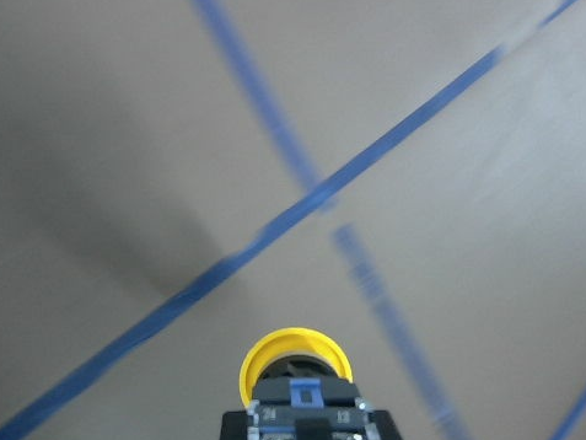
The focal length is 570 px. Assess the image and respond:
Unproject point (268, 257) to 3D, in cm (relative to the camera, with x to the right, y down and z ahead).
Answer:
(-1.3, 2.0, 30.7)

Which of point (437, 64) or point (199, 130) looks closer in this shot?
point (199, 130)

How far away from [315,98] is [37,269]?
0.179 m

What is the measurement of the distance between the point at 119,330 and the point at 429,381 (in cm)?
19.3

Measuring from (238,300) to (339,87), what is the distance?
14.2 cm

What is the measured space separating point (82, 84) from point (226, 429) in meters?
0.192

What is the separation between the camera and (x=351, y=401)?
147mm

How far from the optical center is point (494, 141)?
406 millimetres

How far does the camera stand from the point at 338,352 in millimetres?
193

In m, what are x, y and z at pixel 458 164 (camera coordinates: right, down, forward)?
(0.110, -0.037, 0.387)

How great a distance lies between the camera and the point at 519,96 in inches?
16.70

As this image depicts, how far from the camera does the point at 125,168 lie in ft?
0.899

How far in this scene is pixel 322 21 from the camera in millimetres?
345

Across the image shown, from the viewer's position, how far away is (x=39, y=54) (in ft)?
0.855

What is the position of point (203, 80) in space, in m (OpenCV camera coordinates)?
(-0.047, -0.073, 0.301)

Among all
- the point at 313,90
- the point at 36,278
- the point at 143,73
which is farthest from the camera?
the point at 313,90

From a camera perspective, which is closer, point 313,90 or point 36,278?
point 36,278

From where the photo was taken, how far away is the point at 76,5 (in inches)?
10.72

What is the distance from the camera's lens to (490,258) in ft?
1.282

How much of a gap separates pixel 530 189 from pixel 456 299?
108mm

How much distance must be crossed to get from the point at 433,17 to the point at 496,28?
60mm

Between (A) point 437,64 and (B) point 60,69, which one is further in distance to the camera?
(A) point 437,64

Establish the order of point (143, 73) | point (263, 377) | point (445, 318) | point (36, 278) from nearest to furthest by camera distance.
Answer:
point (263, 377), point (36, 278), point (143, 73), point (445, 318)
